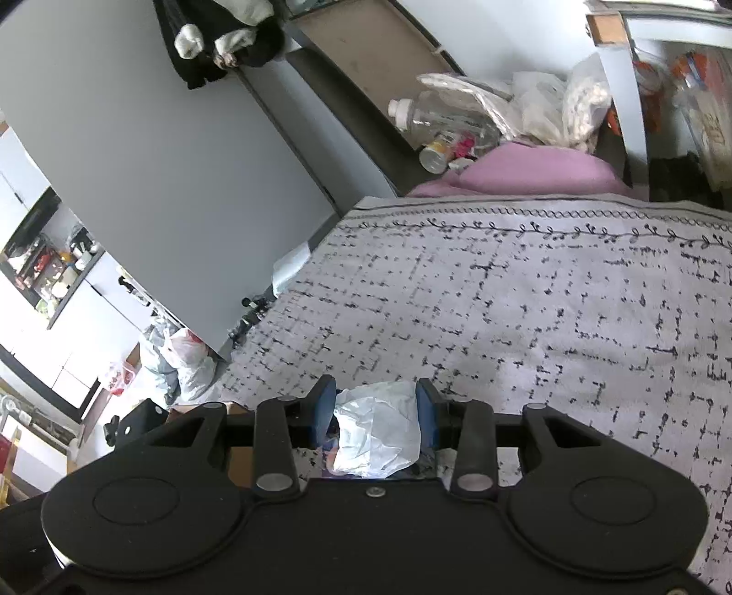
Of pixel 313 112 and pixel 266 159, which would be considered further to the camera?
pixel 266 159

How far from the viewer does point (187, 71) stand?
923mm

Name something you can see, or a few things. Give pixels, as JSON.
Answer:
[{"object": "clear plastic bottle", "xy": [438, 119]}]

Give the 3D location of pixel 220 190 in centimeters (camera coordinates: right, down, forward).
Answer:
(-65.1, -46.4, 128.0)

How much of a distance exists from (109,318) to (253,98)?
183.6 cm

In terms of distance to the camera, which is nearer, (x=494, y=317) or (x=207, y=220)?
(x=494, y=317)

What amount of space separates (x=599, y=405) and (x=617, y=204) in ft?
0.79

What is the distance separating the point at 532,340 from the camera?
0.948ft

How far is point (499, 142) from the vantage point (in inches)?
21.50

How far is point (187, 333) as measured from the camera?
1330 millimetres

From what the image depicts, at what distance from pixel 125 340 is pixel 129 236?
1.44 m

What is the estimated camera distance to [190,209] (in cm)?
120.5

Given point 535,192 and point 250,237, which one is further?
point 250,237

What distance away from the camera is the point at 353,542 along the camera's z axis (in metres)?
0.04

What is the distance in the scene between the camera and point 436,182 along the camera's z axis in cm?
57.4

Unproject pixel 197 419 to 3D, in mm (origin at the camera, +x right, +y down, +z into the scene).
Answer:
(-48, 32, 79)

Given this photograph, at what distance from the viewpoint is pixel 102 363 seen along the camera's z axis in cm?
190.3

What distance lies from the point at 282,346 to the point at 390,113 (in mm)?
486
